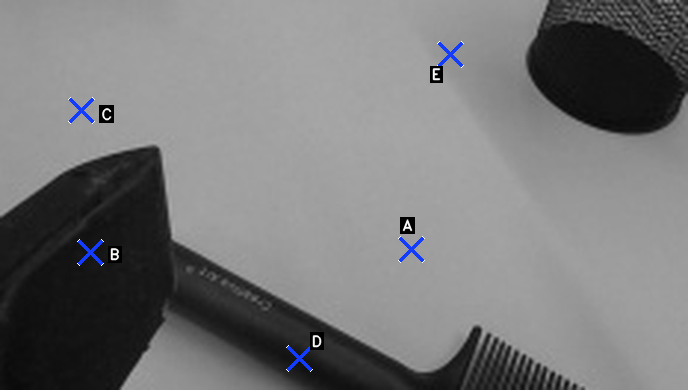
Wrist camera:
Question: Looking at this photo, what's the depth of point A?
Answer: By my estimate, point A is 24.2 cm from the camera.

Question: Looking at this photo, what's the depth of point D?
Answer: From the viewpoint of this photo, point D is 19.9 cm away.

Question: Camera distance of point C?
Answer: Point C sits 27.2 cm from the camera.

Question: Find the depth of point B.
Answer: The camera is separated from point B by 7.2 cm.

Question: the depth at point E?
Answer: Relative to the camera, point E sits at a depth of 32.1 cm.

